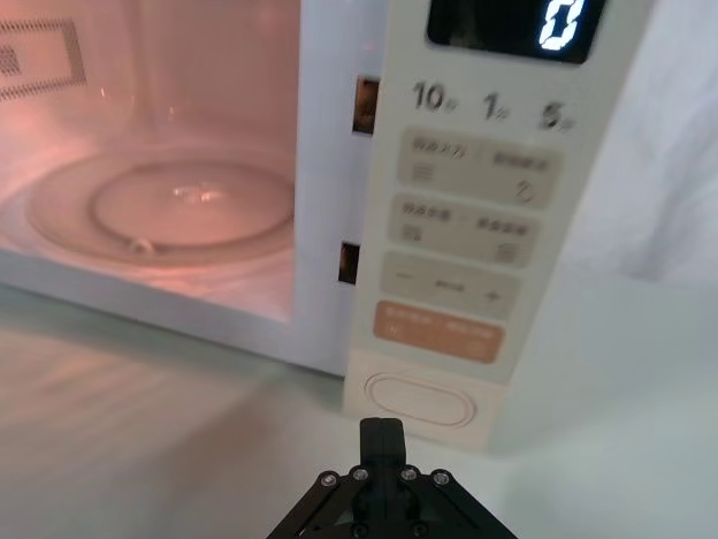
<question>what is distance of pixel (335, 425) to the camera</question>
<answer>271 mm</answer>
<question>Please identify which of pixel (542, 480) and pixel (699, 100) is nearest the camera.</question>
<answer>pixel (542, 480)</answer>
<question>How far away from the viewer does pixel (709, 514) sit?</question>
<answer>255 mm</answer>
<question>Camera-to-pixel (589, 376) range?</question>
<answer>348 mm</answer>
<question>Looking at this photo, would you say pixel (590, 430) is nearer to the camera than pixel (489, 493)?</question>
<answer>nope</answer>
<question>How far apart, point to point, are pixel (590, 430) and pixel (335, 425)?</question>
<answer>173 mm</answer>
